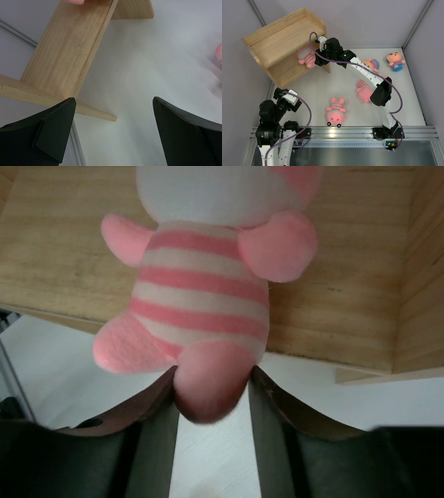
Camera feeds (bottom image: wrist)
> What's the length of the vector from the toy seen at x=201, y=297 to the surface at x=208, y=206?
The distance is about 0.045m.
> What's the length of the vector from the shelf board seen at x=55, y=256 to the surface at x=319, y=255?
The distance is about 0.230m.
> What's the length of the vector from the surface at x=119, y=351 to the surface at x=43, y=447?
The distance is about 0.100m.
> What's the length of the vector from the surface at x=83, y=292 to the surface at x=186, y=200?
The distance is about 0.148m.
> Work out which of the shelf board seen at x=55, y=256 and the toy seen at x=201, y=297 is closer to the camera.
The toy, it seems.
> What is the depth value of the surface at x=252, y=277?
0.132m from the camera.
